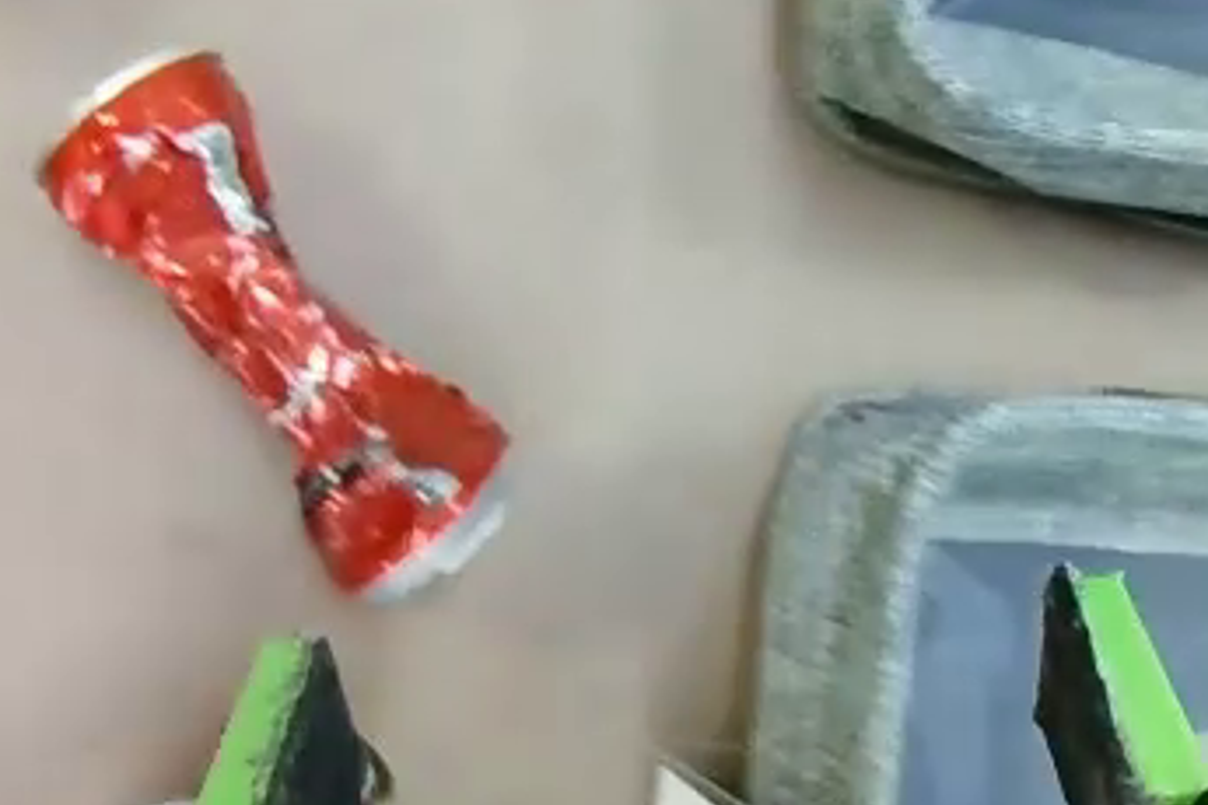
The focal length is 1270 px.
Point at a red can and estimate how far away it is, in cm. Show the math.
Location: (278, 327)
Edge pixels: (106, 85), (461, 563)
Apparent size = √((461 - 106)² + (563 - 85)²) = 595 px
Physical size ≈ 12.8 cm
Depth = focal length · physical size / apparent size = 1270 · 12.8 / 595 = 27.3 cm
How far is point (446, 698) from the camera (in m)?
0.304
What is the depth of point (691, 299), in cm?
31.8
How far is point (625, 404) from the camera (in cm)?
31.4
